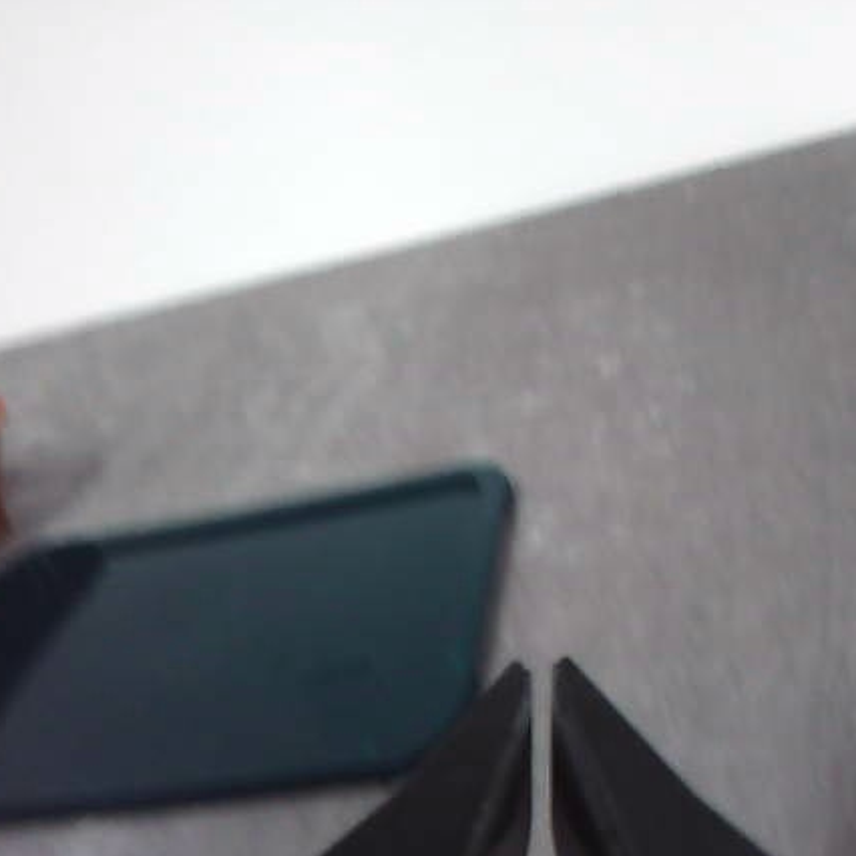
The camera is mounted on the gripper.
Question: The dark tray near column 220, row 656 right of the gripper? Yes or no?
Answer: no

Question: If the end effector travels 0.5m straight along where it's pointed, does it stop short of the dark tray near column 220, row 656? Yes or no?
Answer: no

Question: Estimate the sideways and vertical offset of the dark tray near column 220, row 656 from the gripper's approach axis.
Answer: 0.124m to the left, 0.122m down

